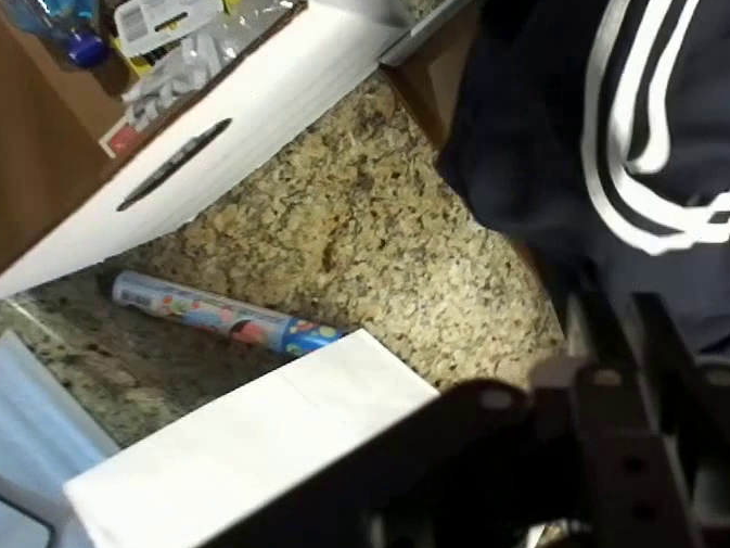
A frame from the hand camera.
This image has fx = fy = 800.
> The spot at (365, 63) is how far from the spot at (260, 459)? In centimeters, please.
It's about 31.4 cm.
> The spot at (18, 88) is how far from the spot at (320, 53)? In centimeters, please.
It's about 34.3 cm.
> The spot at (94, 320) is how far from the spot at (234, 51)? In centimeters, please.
It's about 29.1 cm.
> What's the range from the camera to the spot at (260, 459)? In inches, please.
Its depth is about 20.2 in.
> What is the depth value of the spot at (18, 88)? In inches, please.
29.1 in, roughly.
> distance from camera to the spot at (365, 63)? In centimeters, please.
The spot at (365, 63) sits about 63.3 cm away.
